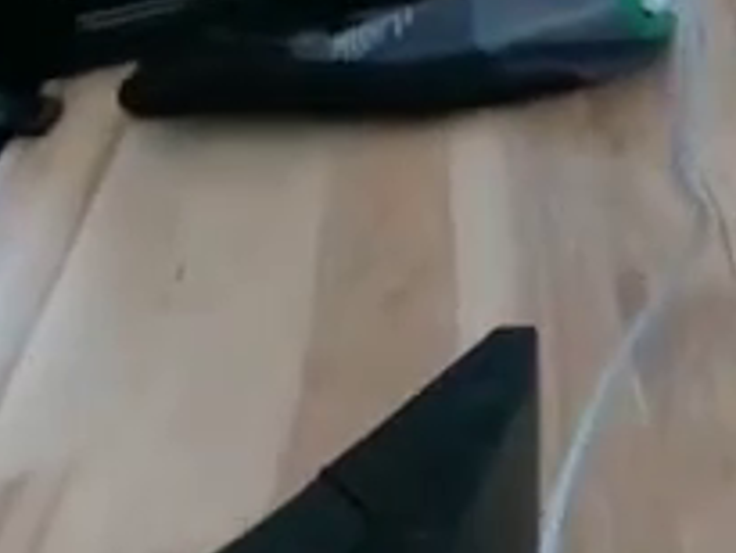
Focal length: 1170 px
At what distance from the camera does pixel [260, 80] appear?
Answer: 17.9 inches
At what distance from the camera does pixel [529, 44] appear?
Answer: 16.1 inches
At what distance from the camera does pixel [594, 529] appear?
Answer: 9.8 inches
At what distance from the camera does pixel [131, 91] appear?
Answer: 19.2 inches
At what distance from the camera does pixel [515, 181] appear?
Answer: 14.7 inches
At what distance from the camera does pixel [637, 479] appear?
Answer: 10.1 inches
